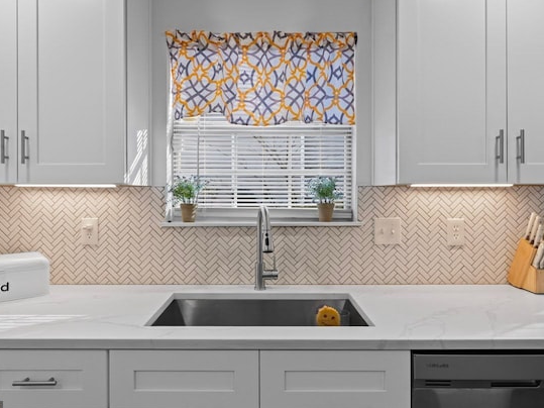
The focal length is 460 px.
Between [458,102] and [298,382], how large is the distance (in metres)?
1.18

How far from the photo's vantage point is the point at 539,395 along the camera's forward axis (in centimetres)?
138

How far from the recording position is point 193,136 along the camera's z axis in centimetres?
223

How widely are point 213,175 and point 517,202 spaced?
1.42m

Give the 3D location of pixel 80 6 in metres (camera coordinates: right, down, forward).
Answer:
(-0.73, -0.75, 1.73)

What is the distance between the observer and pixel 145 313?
161 centimetres

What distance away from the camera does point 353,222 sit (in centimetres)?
212

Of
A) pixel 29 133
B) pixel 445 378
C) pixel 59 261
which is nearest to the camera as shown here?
pixel 445 378

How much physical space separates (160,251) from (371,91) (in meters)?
1.23

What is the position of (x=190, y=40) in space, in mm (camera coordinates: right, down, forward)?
(-378, -753, 2110)

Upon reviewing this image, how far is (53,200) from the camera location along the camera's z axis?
6.86 feet

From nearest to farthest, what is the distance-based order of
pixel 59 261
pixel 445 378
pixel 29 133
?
pixel 445 378
pixel 29 133
pixel 59 261

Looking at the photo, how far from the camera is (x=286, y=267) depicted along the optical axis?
2.13 m

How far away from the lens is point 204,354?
53.0 inches

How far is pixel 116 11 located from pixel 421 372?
1636 mm

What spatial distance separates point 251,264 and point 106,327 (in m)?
0.83

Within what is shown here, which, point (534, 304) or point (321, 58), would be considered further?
point (321, 58)

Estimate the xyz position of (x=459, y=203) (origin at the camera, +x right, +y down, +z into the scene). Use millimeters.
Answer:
(863, -2, 2124)

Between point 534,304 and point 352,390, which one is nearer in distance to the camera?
point 352,390

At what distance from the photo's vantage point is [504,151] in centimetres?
176

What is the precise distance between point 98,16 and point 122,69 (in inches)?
8.7

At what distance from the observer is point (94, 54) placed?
1.73 metres

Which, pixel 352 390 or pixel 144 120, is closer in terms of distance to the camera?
pixel 352 390
